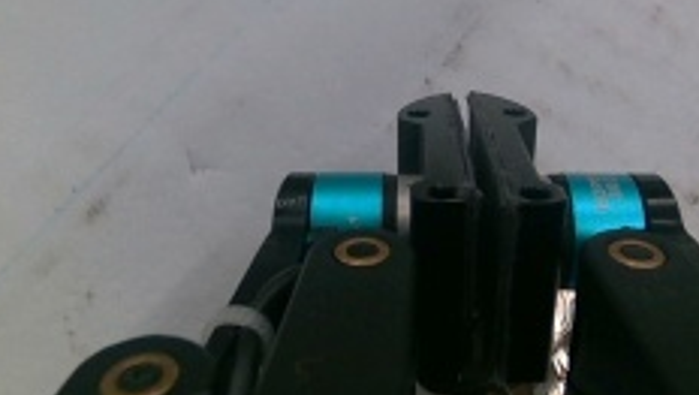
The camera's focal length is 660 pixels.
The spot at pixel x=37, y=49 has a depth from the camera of 5.2 in.
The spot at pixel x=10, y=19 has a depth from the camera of 5.3 in.
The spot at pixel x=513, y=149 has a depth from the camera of 3.5 in.
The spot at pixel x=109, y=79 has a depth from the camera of 5.1 in.
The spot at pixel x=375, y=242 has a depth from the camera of 3.0 in.
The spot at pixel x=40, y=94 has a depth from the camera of 5.1 in.
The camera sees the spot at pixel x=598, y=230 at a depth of 3.2 in.
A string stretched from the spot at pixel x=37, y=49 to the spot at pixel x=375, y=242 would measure 3.6 in.
